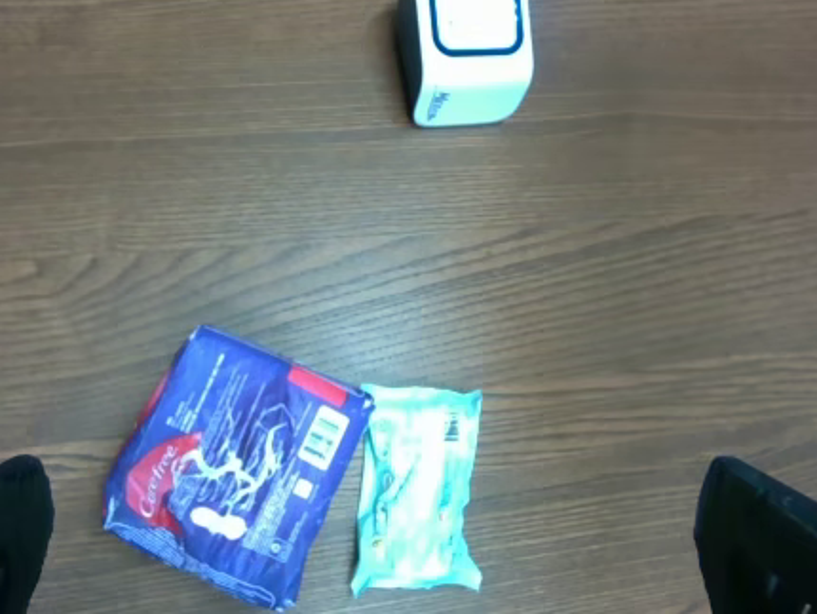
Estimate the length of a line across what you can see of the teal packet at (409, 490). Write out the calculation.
Actual span: about 6.8 cm
Endpoints: (362, 490), (469, 491)
Span in the image = sqrt((469 - 362)^2 + (491 - 490)^2) = 107 px
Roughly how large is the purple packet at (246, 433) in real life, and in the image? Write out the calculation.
Actual span: about 12.3 cm
Endpoints: (188, 570), (278, 359)
Span in the image = sqrt((278 - 188)^2 + (570 - 359)^2) = 229 px
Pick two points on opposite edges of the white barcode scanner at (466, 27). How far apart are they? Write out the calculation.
Actual span: about 10.2 cm
Endpoints: (397, 33), (530, 22)
Span in the image = sqrt((530 - 397)^2 + (33 - 22)^2) = 133 px
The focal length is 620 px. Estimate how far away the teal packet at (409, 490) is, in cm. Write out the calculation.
Depth = focal length * actual span / span in the image = 620 * 6.8 / 107 = 39.4 cm
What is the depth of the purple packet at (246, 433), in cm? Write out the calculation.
Depth = focal length * actual span / span in the image = 620 * 12.3 / 229 = 33.3 cm
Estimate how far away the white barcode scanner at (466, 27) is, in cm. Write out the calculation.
Depth = focal length * actual span / span in the image = 620 * 10.2 / 133 = 47.5 cm
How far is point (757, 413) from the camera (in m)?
0.478
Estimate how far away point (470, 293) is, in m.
0.465
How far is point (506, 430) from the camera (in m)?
0.438
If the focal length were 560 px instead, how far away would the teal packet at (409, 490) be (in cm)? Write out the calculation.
Depth = focal length * actual span / span in the image = 560 * 6.8 / 107 = 35.6 cm
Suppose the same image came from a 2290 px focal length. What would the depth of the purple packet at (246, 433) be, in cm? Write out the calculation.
Depth = focal length * actual span / span in the image = 2290 * 12.3 / 229 = 123.0 cm
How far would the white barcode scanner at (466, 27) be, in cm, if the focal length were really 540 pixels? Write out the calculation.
Depth = focal length * actual span / span in the image = 540 * 10.2 / 133 = 41.4 cm
